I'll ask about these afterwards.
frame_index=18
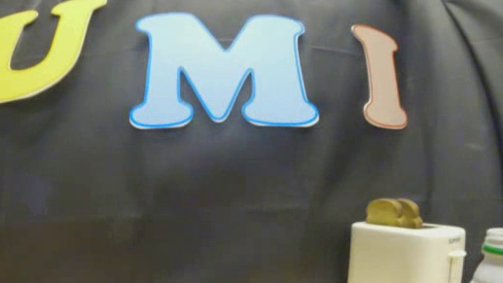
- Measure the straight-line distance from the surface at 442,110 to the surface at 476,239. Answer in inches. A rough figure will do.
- 15 in.
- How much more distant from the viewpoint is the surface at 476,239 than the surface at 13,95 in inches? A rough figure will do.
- 4 in.
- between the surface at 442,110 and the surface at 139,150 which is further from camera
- The surface at 442,110.
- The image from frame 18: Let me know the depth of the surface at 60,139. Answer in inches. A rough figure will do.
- 22 in.
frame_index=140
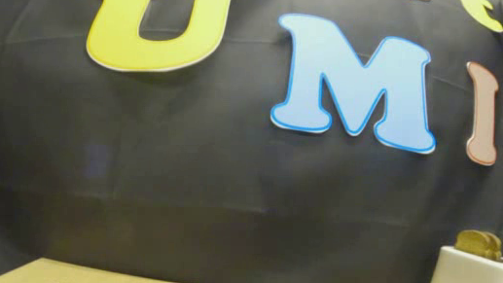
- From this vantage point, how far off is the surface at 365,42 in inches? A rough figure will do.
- 27 in.
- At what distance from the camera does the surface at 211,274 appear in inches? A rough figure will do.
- 23 in.
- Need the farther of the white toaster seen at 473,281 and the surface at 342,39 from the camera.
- The surface at 342,39.
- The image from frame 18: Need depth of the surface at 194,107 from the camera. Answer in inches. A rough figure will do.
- 24 in.
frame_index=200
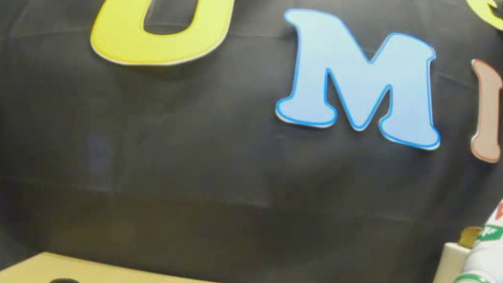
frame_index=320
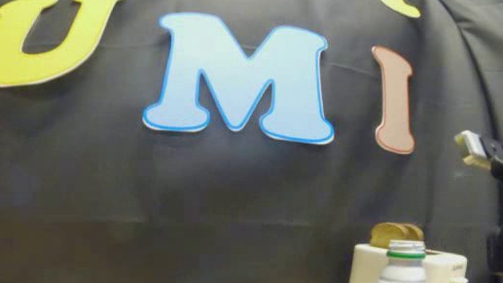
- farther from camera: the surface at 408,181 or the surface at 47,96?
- The surface at 408,181.
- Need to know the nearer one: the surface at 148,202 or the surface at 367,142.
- The surface at 148,202.
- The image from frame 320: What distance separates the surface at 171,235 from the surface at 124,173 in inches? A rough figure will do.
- 6 in.
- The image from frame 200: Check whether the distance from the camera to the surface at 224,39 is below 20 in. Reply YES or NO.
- NO.
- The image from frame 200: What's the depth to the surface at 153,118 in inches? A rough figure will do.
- 24 in.
